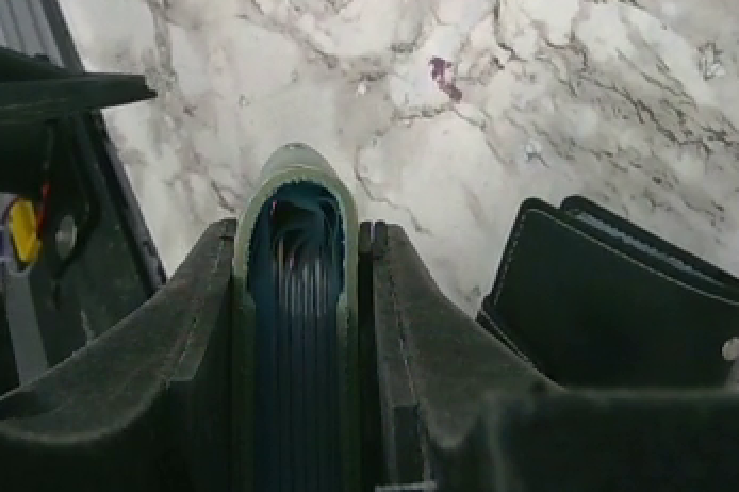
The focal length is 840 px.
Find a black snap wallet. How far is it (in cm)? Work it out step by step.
Location: (597, 301)
Endpoints: (503, 254), (727, 372)
Apparent size = sqrt((727 - 503)**2 + (372 - 254)**2) = 253 px
Real size ~ 7.5 cm
Distance from the camera = focal length * real size / apparent size = 840 * 7.5 / 253 = 24.9 cm
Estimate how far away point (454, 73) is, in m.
0.333
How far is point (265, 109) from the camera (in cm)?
43.2
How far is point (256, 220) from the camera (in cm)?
11.9
